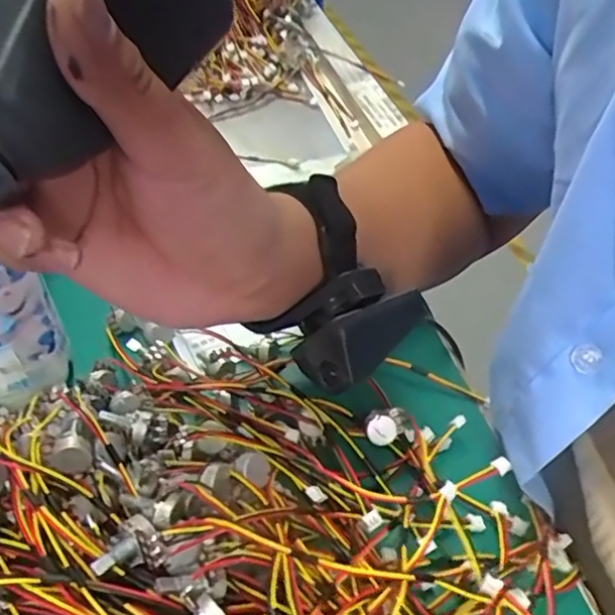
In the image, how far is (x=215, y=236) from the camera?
21.8cm

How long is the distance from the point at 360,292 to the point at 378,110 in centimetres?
31.8

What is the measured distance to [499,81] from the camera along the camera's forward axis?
0.324 m

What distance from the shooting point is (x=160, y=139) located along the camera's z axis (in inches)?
7.59

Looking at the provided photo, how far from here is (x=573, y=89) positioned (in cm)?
26.0

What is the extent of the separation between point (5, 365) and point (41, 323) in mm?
28

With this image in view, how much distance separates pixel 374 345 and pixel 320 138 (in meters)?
0.435

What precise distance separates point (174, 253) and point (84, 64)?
0.236 feet

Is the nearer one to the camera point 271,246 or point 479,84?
point 271,246

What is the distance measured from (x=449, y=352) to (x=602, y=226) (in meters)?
0.166

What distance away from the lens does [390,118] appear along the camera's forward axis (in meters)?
0.542

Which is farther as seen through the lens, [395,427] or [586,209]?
[395,427]

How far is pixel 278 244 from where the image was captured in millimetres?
248

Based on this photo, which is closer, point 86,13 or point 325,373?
point 86,13

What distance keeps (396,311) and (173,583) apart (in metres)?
0.147

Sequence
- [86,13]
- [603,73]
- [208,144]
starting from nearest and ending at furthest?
1. [86,13]
2. [208,144]
3. [603,73]

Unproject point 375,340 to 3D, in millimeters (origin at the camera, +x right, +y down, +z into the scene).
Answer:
(30, 14, 278)

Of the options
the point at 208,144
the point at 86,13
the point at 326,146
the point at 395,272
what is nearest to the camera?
the point at 86,13

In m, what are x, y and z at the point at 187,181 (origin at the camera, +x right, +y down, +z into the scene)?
(-0.039, -0.041, 0.204)

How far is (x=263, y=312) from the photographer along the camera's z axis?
0.907ft

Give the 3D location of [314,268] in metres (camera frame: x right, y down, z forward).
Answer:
(0.003, -0.017, 0.280)

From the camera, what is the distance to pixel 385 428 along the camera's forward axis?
0.321 metres

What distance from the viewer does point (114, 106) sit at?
0.585 ft
